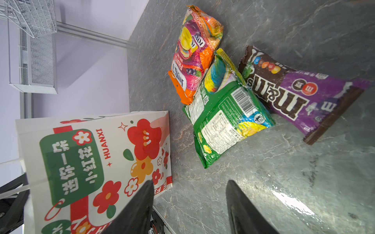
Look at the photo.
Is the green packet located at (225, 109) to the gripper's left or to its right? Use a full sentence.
To grasp the green packet located at (225, 109), the jaws have to slide right.
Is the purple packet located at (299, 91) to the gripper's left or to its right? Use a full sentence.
To grasp the purple packet located at (299, 91), the jaws have to slide right.
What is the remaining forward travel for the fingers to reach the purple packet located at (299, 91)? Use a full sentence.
The gripper's remaining advance to be level with the purple packet located at (299, 91) is 6.0 centimetres.
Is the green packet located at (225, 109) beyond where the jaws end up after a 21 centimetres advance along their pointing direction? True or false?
False.
